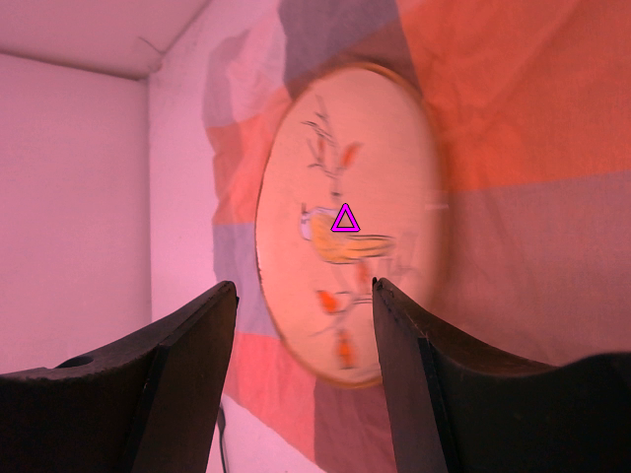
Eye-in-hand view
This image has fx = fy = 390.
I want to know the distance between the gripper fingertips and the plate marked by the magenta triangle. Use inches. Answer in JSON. {"result_in": 4.8}
